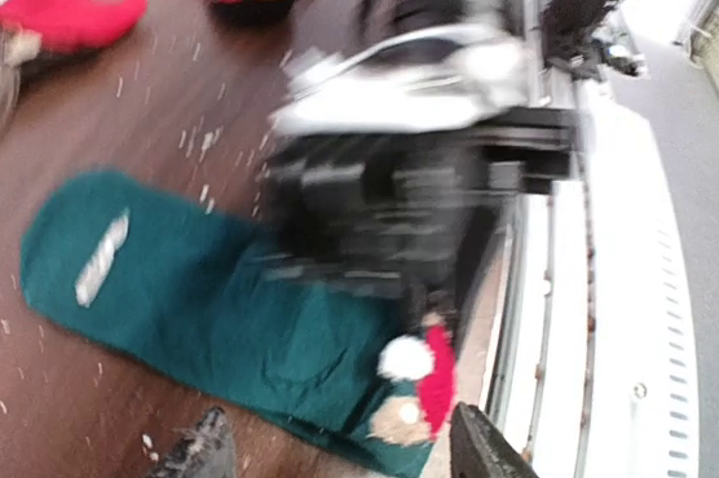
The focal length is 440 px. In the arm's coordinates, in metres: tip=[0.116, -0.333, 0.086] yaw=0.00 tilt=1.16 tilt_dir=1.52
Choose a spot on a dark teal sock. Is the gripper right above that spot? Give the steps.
Dark teal sock: at (186, 302)
Going straight down, the gripper lands at: (320, 465)
Error right in the picture ~ -0.061 m
Error up in the picture ~ 0.062 m
Picture right, in the arm's axes = (cos(yaw), sin(yaw)) = (cos(0.00), sin(0.00)) = (1.000, 0.000)
Picture up, in the arm's axes = (-sin(yaw), cos(yaw)) = (0.000, 1.000)
Move = error right * picture right + error up * picture up = -0.061 * (1.000, 0.000) + 0.062 * (0.000, 1.000) = (-0.061, 0.062) m
Goal = tip + move = (0.116, -0.333) + (-0.061, 0.062) = (0.055, -0.271) m
Length of the move = sqrt((-0.061)**2 + 0.062**2) = 0.087 m
Lined up (within 0.02 m)? 0.087 >= 0.02, so no
